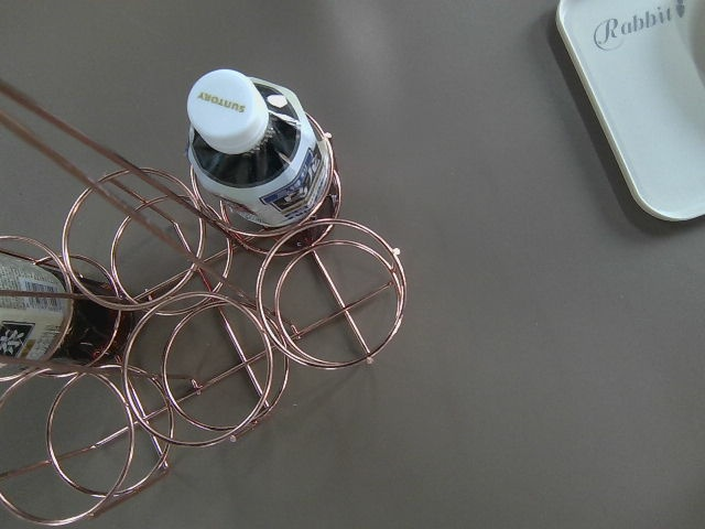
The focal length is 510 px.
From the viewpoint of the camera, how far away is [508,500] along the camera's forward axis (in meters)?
0.378

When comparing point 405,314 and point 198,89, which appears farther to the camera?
point 405,314

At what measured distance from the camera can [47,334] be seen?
0.299m

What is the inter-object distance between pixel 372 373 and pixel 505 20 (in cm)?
32.3

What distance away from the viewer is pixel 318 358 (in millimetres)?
400

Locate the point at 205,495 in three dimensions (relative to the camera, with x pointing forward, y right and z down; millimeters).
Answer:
(386, -111, 172)

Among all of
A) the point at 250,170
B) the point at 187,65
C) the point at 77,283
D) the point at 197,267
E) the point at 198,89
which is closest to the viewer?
the point at 198,89

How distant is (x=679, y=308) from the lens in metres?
0.398

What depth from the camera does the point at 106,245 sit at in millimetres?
423

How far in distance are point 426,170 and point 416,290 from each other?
101 millimetres

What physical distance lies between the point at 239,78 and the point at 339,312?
229 millimetres

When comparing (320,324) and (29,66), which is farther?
(29,66)

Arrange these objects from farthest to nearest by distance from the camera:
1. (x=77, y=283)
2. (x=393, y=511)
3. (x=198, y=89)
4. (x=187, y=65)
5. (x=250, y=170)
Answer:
(x=187, y=65)
(x=393, y=511)
(x=77, y=283)
(x=250, y=170)
(x=198, y=89)

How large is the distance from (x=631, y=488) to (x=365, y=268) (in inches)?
10.13

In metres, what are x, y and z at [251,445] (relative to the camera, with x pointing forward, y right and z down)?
(0.391, -0.077, 0.136)

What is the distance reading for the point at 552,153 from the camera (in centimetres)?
42.3

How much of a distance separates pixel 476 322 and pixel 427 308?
0.039 metres

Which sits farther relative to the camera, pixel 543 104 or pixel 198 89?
pixel 543 104

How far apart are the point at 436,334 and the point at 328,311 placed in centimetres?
8.7

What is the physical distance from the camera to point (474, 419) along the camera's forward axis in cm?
38.9

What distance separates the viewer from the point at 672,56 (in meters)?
0.432

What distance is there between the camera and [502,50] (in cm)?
44.1

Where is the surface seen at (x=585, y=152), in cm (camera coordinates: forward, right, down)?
(42.2, 19.1, -9.5)
